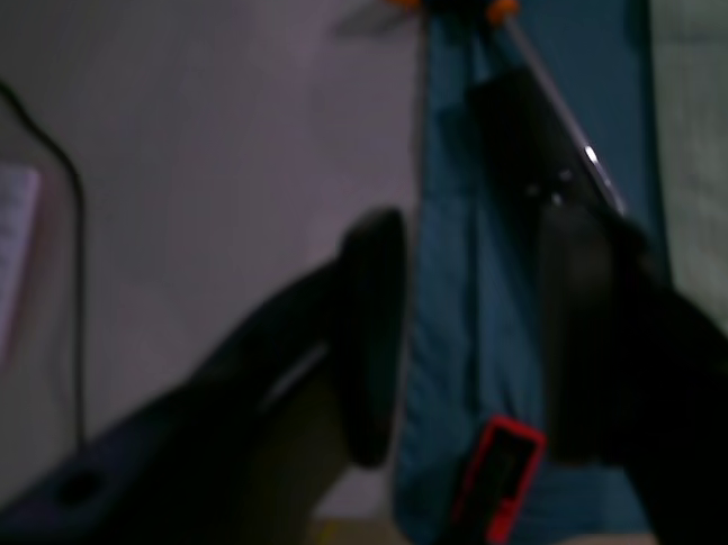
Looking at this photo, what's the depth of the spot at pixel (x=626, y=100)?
30.5cm.

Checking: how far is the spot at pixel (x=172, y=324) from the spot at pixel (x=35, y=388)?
9.6cm.

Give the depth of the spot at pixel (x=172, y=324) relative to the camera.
37.8cm.

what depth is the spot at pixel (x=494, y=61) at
33.6cm.

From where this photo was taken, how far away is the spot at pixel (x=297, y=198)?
36.6cm.

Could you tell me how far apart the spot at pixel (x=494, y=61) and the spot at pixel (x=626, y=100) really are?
7.6cm.

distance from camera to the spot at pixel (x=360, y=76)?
36.9cm.

